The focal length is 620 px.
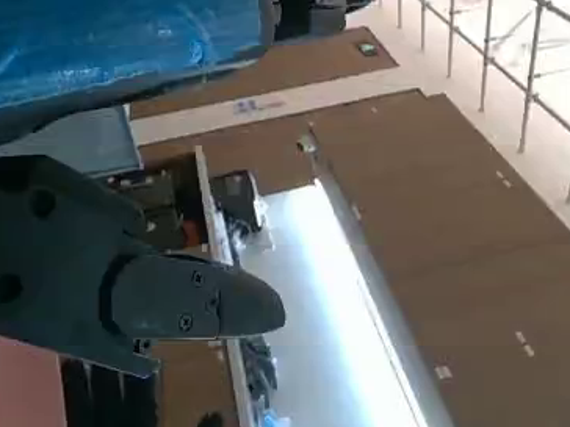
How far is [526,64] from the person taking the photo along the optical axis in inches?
134.35

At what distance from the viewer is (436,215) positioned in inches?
111.94

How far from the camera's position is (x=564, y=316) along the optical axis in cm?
233.1

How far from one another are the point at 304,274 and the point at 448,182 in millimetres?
845

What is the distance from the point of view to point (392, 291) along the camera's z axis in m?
2.535

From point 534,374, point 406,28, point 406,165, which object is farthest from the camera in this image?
point 406,28

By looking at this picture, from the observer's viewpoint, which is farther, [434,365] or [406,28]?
[406,28]

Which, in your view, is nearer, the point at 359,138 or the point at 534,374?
the point at 534,374

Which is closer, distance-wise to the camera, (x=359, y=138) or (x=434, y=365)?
(x=434, y=365)

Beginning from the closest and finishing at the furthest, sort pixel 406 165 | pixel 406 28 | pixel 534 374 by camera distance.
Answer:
pixel 534 374, pixel 406 165, pixel 406 28

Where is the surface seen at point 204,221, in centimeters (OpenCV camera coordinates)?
(-41.2, 3.9, 314.8)

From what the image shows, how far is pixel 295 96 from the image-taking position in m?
3.970

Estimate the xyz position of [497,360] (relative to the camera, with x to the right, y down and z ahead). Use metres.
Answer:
(0.764, 0.530, 2.223)

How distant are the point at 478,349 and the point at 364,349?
18.29 inches

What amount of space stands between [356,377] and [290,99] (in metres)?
2.083

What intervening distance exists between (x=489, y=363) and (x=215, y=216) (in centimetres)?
145.5

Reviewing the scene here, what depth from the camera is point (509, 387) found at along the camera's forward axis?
2135mm

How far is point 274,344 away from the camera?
8.503 ft

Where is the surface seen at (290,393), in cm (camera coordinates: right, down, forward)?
(2.1, 70.2, 241.3)

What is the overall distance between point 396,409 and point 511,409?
0.415 meters

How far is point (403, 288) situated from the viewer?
8.317 feet

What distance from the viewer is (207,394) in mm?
2340

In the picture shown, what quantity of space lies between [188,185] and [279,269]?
2.494 ft
